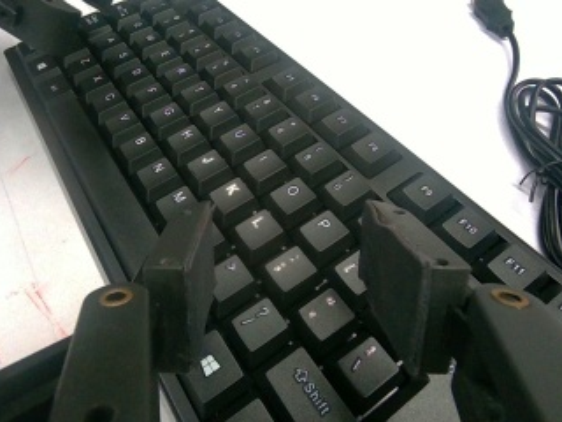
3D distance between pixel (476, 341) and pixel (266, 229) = 84 millimeters
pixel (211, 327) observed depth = 124 millimeters
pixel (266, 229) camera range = 138 millimeters
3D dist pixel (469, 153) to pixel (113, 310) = 178 millimeters
